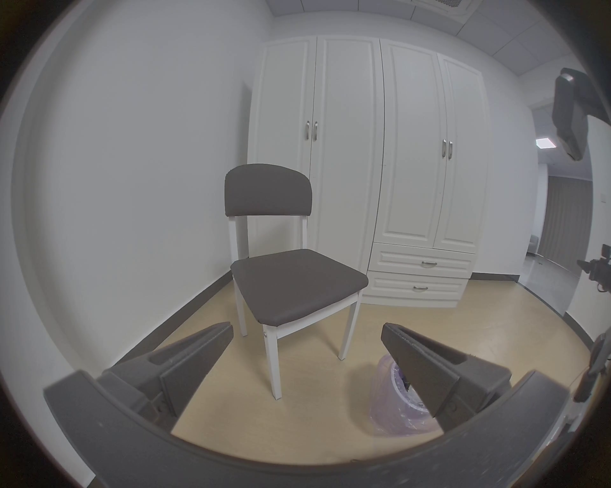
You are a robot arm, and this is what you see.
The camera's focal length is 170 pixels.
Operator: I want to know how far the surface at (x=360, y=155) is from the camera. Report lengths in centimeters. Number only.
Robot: 80.5
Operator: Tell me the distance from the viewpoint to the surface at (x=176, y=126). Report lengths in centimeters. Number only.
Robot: 55.5
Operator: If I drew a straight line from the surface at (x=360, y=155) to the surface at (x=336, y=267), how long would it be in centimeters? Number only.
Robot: 63.9
